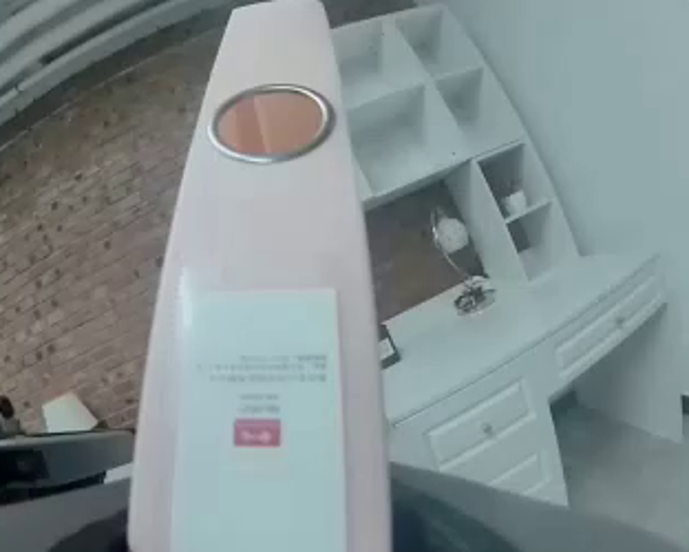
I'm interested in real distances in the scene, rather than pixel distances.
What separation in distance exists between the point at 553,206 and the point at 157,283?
5.254ft

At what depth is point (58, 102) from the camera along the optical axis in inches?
45.85

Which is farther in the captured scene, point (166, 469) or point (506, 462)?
point (506, 462)

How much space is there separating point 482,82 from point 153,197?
4.681 feet

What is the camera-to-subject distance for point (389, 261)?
140.8cm

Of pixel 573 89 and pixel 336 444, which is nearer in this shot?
pixel 336 444

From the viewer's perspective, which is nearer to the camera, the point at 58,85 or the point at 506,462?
the point at 506,462

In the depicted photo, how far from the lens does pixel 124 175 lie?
121.6 cm

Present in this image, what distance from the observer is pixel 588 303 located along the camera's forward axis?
80.5cm

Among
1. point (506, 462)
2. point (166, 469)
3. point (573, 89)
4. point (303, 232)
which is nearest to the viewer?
point (166, 469)

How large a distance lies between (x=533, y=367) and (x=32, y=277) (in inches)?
74.92

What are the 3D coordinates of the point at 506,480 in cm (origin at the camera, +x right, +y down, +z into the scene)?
(43.3, 51.1, 74.7)

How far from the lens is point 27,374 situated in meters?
1.074

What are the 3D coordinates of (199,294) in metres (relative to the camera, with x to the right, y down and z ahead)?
(-0.038, 0.005, 0.082)

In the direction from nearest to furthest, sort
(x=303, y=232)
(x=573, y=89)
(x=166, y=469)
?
(x=166, y=469)
(x=303, y=232)
(x=573, y=89)

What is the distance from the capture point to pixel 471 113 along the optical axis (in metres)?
1.385

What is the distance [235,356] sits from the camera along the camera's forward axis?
0.074 meters

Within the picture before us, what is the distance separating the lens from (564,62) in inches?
39.81

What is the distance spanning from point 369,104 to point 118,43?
125.3cm

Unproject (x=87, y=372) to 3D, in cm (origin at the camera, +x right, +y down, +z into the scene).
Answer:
(-110.0, 41.1, 114.1)

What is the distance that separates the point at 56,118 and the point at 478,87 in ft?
6.240

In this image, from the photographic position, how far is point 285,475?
0.210 feet

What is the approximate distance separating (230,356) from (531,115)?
1592 mm
